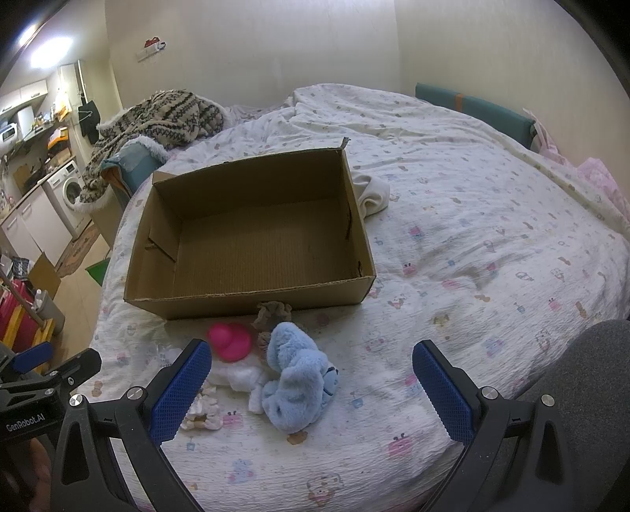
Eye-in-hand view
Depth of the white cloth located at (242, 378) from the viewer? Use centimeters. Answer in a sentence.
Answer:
The white cloth located at (242, 378) has a depth from the camera of 21.7 centimeters.
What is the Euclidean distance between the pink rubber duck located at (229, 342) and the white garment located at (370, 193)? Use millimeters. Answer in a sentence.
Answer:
The 3D distance between the pink rubber duck located at (229, 342) and the white garment located at (370, 193) comes to 306 millimeters.
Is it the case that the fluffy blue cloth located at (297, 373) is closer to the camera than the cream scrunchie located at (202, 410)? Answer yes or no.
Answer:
Yes.
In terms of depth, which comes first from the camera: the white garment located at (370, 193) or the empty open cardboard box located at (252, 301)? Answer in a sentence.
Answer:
Comparing how far the white garment located at (370, 193) and the empty open cardboard box located at (252, 301) are from the camera, the nearer is the empty open cardboard box.
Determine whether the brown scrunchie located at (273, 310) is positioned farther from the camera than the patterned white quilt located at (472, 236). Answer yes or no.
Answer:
No.
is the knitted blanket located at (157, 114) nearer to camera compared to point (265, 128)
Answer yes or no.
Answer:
Yes.
